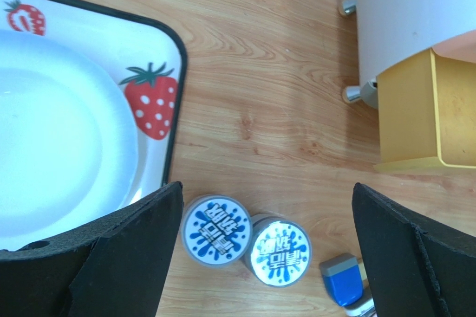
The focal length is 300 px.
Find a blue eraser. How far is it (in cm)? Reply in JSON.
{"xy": [340, 269], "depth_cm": 35.7}
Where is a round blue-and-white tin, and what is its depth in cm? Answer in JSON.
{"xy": [216, 229], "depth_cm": 27.1}
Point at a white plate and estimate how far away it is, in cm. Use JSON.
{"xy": [53, 151], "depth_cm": 28.6}
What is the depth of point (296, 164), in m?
0.378
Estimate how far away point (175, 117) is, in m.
0.324
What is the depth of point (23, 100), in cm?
28.2
